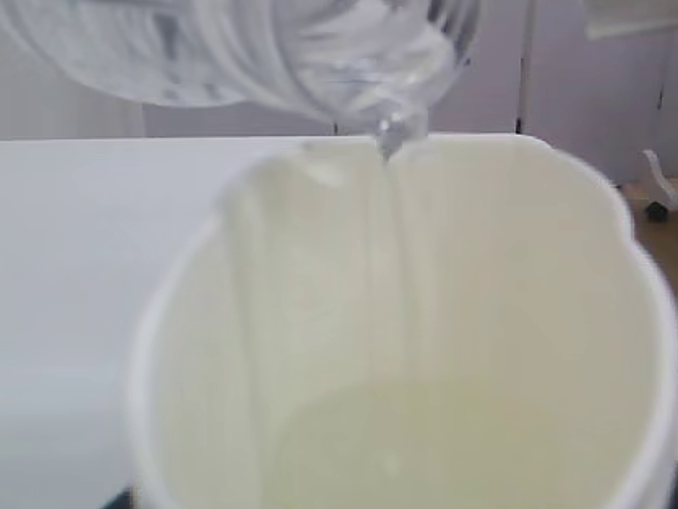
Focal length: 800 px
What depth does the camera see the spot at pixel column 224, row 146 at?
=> It's roughly 52.2 centimeters from the lens.
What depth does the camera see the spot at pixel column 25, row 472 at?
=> It's roughly 28.3 centimeters from the lens.
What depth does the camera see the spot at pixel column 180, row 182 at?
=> It's roughly 47.9 centimeters from the lens.
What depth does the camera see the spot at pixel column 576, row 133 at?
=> It's roughly 184.3 centimeters from the lens.
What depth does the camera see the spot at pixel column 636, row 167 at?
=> It's roughly 192.4 centimeters from the lens.
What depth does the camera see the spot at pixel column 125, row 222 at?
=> It's roughly 43.5 centimeters from the lens.
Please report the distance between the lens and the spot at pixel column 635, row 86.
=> The spot at pixel column 635, row 86 sits about 179.9 centimeters away.
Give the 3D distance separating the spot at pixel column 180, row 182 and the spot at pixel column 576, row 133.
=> Somewhere around 153.2 centimeters.
